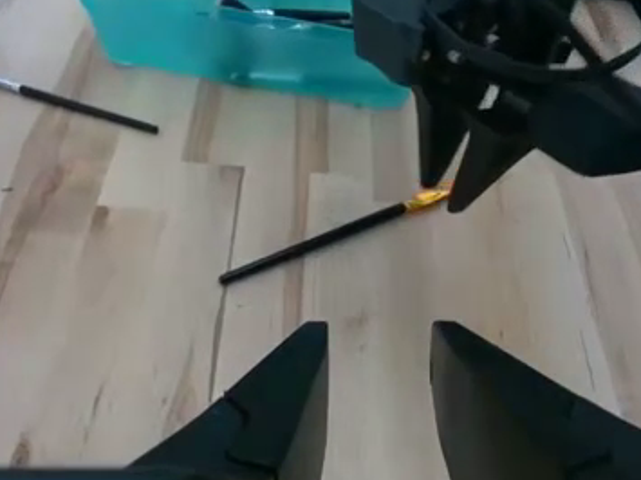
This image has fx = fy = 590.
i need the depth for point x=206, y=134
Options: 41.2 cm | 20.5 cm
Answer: 41.2 cm
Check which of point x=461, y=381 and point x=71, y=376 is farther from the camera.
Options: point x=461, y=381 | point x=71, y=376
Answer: point x=71, y=376
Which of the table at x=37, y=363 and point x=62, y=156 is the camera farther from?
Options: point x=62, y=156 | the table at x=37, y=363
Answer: point x=62, y=156
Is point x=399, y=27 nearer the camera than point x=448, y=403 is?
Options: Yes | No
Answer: No
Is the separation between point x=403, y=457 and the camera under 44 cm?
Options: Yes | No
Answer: Yes
